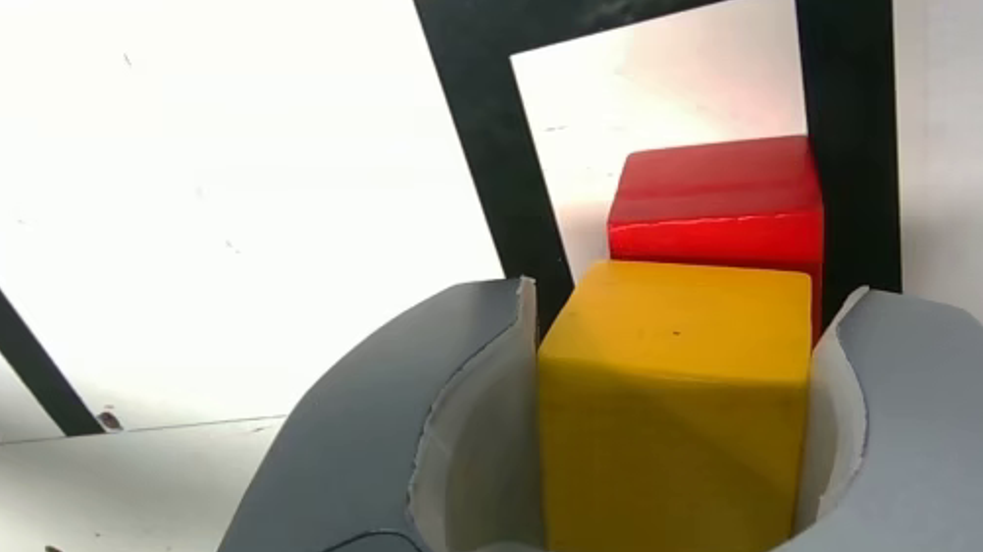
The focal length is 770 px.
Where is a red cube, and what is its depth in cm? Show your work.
Pixel: (723, 217)
Opposite edges: (609, 234), (823, 234)
Size in pixels = 823 - 609 = 214 px
True size ≈ 3.9 cm
Depth = focal length · true size / size in pixels = 770 · 3.9 / 214 = 14.0 cm
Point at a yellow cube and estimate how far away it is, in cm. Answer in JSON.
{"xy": [679, 411], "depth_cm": 11.3}
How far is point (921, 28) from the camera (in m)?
0.153
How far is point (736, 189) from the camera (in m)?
0.150
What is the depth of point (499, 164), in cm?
18.9
